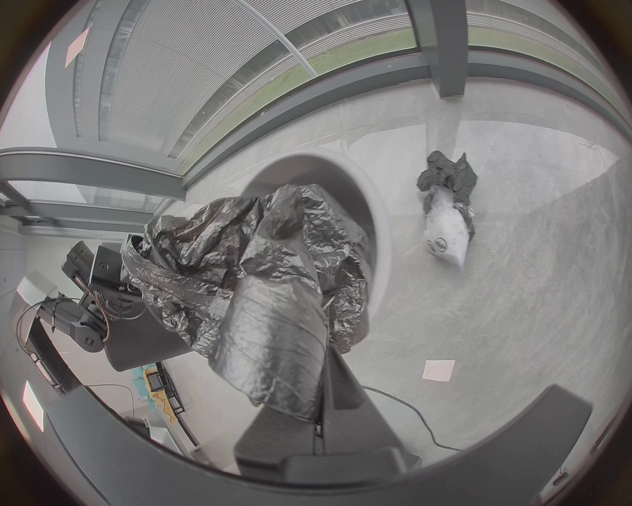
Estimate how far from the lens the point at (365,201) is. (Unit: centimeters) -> Estimated at 12.8 cm.
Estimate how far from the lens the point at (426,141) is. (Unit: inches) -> I'd say 10.8 in.
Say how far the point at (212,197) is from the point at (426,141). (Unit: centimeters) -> About 84.7 cm, straight-line.
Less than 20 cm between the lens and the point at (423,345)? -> No.
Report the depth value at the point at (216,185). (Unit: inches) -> I'd say 27.3 in.
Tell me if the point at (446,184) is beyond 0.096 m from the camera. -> Yes.
